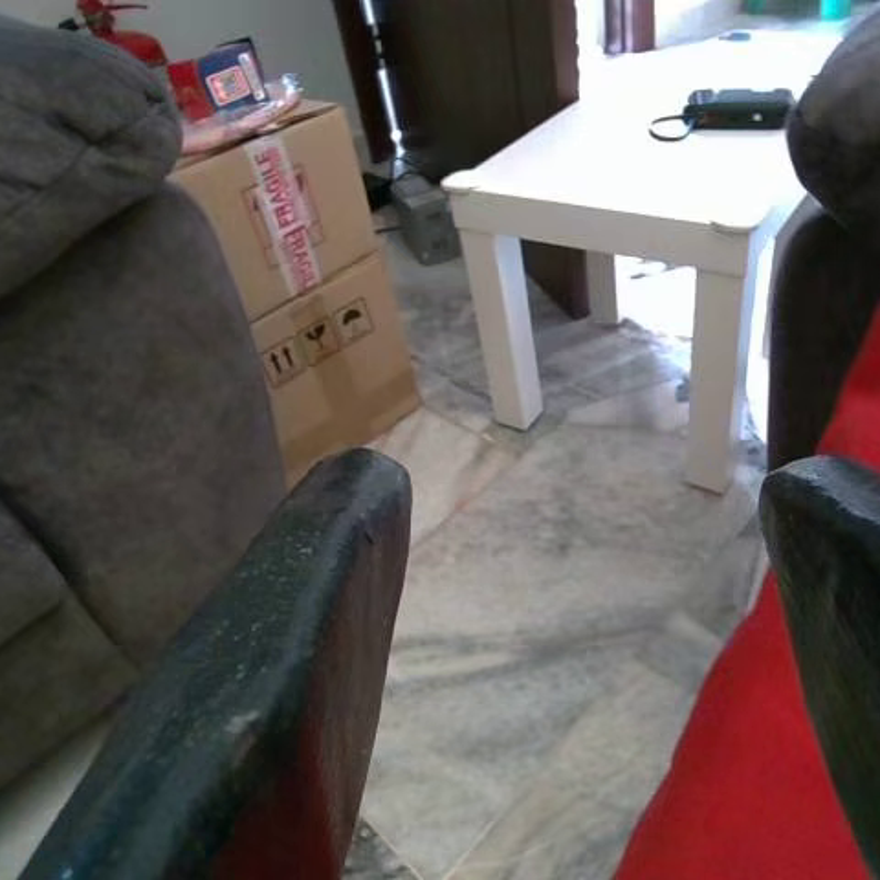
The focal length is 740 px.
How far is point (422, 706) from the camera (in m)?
0.738
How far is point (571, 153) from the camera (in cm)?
84.4
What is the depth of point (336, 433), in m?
0.980
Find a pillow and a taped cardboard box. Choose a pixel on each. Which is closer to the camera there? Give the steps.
Pillow: pixel (61, 132), depth: about 43.7 cm
Taped cardboard box: pixel (281, 197), depth: about 81.5 cm
Comparison: 43.7 < 81.5
Answer: pillow
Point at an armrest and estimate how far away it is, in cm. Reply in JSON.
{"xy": [310, 615], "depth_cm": 6.3}
